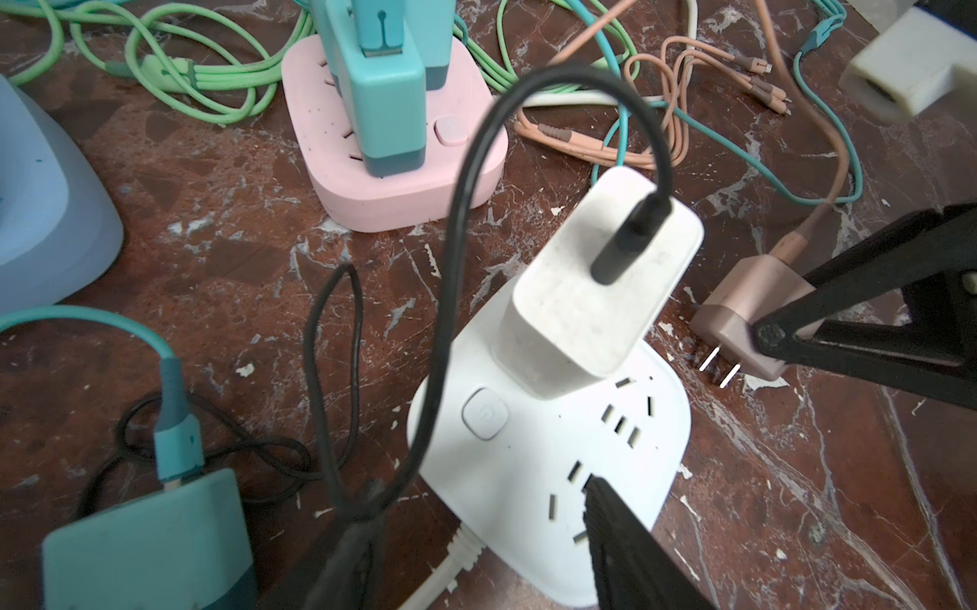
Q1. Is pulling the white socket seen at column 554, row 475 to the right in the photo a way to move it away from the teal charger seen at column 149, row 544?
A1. Yes.

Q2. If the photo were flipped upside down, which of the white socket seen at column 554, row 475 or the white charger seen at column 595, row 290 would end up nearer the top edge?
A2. The white socket.

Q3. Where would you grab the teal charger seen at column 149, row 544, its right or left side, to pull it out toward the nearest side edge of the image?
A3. Left.

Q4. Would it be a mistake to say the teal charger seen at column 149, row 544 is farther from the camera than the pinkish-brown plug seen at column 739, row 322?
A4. Yes.

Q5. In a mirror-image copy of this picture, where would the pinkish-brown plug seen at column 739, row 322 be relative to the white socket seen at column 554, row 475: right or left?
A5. Left.

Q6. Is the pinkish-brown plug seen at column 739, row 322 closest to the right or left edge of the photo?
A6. Right.

